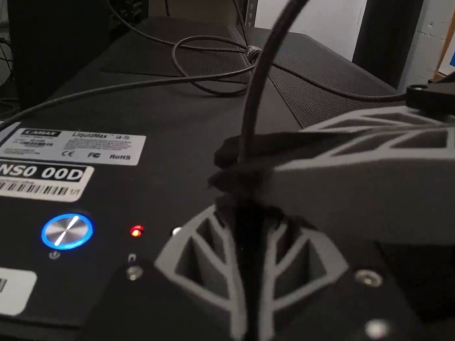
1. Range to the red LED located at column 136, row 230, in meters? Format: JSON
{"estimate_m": 0.112}
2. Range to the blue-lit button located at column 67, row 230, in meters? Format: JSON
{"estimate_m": 0.105}
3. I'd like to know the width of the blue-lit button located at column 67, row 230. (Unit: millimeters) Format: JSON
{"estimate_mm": 18}
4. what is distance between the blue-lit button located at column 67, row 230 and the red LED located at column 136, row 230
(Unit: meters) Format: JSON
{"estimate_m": 0.024}
